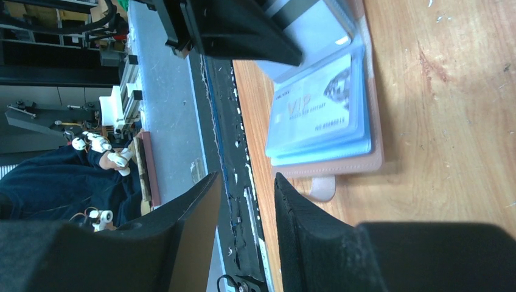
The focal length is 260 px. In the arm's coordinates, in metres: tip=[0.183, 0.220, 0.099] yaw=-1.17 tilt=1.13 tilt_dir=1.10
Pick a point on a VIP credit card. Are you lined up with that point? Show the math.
VIP credit card: pixel (310, 103)
Going straight down, the gripper lands at: (326, 165)
Offset right in the picture ~ -0.013 m
Offset up in the picture ~ 0.044 m
Picture right, in the arm's axes = (cos(yaw), sin(yaw)) = (cos(-1.17), sin(-1.17)) = (0.390, -0.921)
Picture up, in the arm's axes = (-sin(yaw), cos(yaw)) = (0.921, 0.390)
Move = offset right * picture right + offset up * picture up = -0.013 * (0.390, -0.921) + 0.044 * (0.921, 0.390) = (0.035, 0.029) m
Goal = tip + move = (0.183, 0.220) + (0.035, 0.029) = (0.218, 0.249) m
Distance to move = sqrt(0.035**2 + 0.029**2) = 0.045 m
Lined up (within 0.02 m)? 0.045 >= 0.02, so no
